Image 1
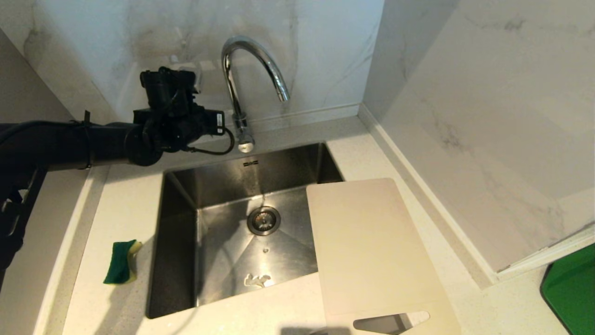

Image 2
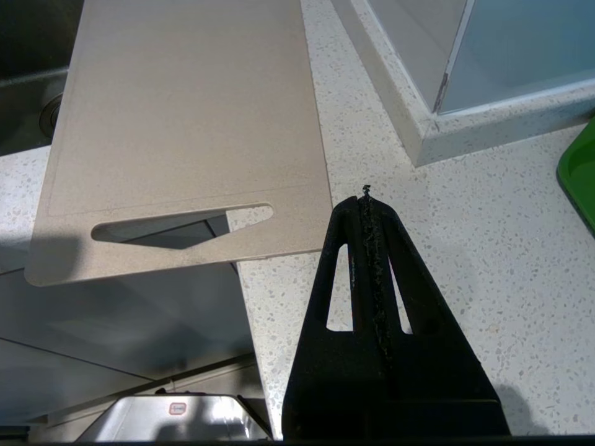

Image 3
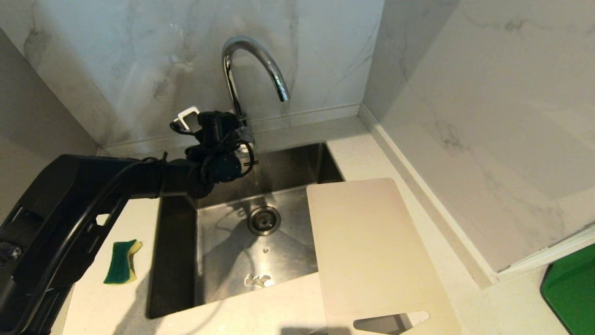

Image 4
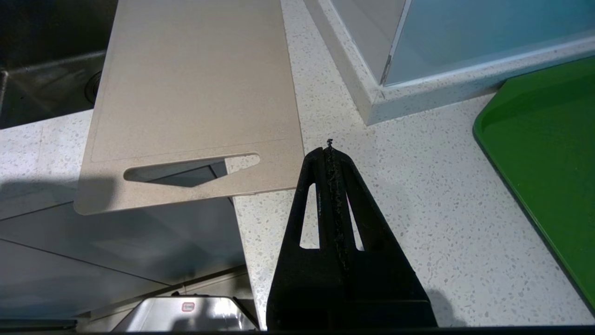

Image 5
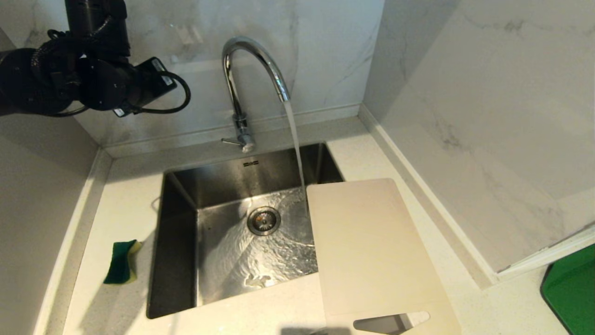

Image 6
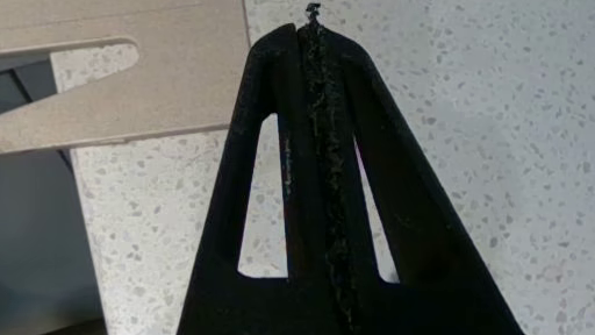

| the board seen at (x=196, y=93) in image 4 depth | 38.4 cm |
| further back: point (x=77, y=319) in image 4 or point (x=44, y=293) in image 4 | point (x=77, y=319) in image 4 |
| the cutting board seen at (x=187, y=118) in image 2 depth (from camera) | 39.5 cm |
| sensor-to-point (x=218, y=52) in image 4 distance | 41.2 cm |
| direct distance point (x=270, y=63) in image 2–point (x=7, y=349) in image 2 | 54.5 cm |
